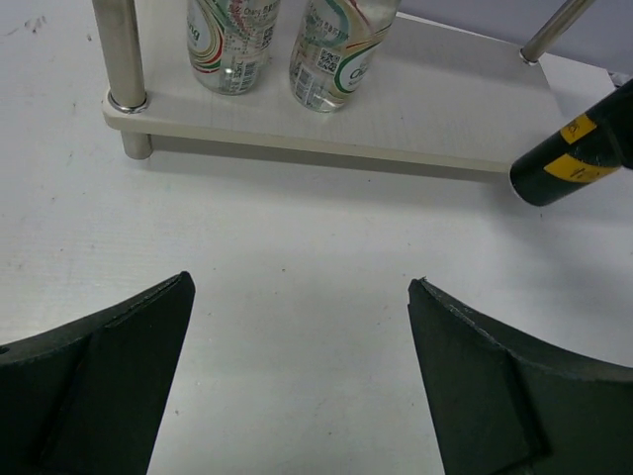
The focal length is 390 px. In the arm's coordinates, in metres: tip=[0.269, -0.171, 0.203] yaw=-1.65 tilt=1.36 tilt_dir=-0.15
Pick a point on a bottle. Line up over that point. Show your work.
Bottle: pixel (341, 32)
Where the gripper would land: (231, 361)
Offset right in the picture ≈ 0.033 m
Offset up in the picture ≈ 0.207 m
Picture right, in the arm's axes = (cos(yaw), sin(yaw)) = (cos(-1.65), sin(-1.65)) = (-0.079, -0.997)
Picture up, in the arm's axes = (-sin(yaw), cos(yaw)) = (0.997, -0.079)
Move = offset right * picture right + offset up * picture up = 0.033 * (-0.079, -0.997) + 0.207 * (0.997, -0.079) = (0.204, -0.049) m
Goal = tip + move = (0.269, -0.171) + (0.204, -0.049) = (0.473, -0.220) m
Distance to move = sqrt(0.204^2 + (-0.049)^2) = 0.210 m
Lined up before moving (within 0.02 m)? 0.210 >= 0.02, so no
